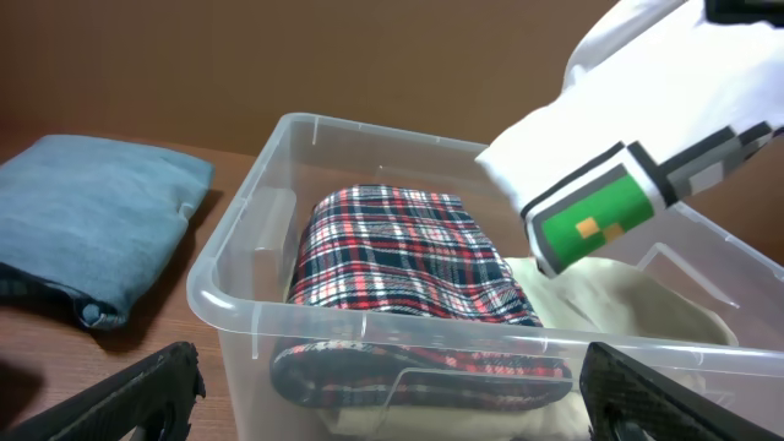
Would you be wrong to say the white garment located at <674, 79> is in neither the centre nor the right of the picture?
yes
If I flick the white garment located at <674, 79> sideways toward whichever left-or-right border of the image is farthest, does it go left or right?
left
